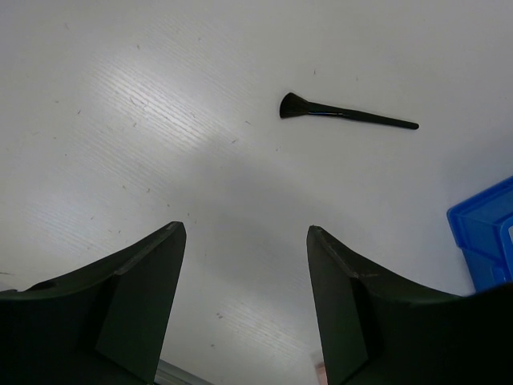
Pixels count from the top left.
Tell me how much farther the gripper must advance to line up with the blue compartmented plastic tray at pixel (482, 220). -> 12.4 centimetres
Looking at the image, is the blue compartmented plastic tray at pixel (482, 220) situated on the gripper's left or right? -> right
